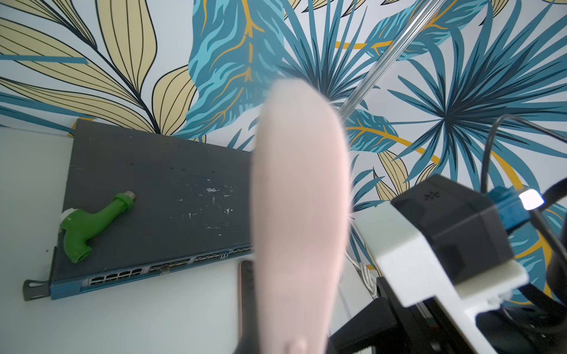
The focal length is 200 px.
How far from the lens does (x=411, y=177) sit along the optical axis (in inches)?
23.25

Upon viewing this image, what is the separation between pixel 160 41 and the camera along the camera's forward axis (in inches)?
14.39

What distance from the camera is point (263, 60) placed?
0.483 m

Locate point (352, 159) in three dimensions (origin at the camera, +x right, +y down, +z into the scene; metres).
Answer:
(0.254, -0.056, 0.729)

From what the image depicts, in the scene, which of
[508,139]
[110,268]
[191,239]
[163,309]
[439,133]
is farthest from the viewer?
[439,133]

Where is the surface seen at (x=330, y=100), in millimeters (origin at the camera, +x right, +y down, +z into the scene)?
(167, -249, 693)

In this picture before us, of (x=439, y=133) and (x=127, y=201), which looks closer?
(x=127, y=201)

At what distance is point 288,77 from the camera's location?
1.808 ft

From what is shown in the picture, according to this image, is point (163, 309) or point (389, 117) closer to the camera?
point (163, 309)

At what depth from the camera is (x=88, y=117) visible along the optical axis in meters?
0.394

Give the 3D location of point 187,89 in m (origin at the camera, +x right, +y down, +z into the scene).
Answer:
(-0.215, -0.184, 0.447)

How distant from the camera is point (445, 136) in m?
0.538

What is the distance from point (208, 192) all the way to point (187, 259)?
14.3cm

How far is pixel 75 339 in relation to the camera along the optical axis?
9.26 inches

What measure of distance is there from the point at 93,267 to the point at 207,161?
0.289m

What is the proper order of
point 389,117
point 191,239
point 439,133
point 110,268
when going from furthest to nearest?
1. point 389,117
2. point 439,133
3. point 191,239
4. point 110,268

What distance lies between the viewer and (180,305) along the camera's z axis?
0.314 metres

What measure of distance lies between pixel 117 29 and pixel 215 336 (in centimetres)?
49.6

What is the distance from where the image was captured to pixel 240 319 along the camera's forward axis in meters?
0.351

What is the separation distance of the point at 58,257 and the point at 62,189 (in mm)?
144

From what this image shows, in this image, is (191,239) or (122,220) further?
(191,239)

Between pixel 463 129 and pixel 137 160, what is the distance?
76.6 centimetres

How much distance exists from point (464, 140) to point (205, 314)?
0.691 metres
